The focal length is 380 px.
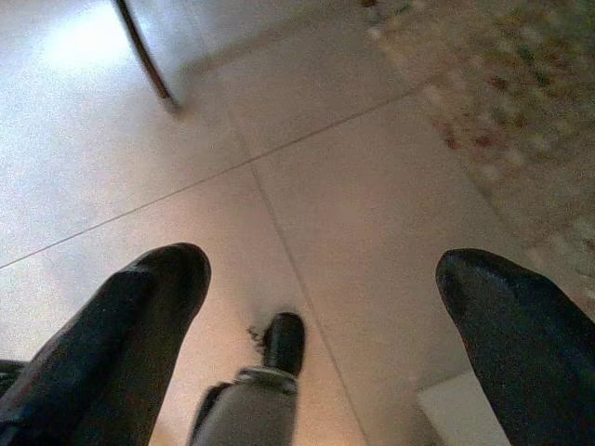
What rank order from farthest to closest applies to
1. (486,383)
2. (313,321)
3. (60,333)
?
(313,321), (486,383), (60,333)

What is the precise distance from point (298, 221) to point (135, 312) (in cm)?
61.0

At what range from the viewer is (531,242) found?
0.660m

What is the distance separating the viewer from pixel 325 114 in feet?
2.291

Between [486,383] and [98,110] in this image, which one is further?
[98,110]

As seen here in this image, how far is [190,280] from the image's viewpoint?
0.092 meters

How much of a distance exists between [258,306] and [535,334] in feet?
2.027

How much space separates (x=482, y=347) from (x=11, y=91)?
3.098ft

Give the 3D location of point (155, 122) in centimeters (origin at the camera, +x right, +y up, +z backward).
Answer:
(-27.3, 18.5, -71.1)

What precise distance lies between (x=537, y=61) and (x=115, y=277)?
2.799 feet

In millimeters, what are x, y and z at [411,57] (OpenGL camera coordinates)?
(215, 309, -711)

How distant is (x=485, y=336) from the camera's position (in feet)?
0.268

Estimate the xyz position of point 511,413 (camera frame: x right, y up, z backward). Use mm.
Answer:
(42, -38, -73)

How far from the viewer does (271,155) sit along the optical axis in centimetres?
69.2

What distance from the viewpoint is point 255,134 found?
69.8 cm

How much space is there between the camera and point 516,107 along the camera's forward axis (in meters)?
0.689

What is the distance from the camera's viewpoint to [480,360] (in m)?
0.084

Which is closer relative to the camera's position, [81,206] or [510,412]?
[510,412]

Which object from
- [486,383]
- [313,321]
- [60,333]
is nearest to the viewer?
[60,333]

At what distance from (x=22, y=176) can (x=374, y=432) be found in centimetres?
80.3

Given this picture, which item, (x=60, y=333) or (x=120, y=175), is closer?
(x=60, y=333)

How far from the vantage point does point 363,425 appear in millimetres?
631

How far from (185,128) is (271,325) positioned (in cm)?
39.9
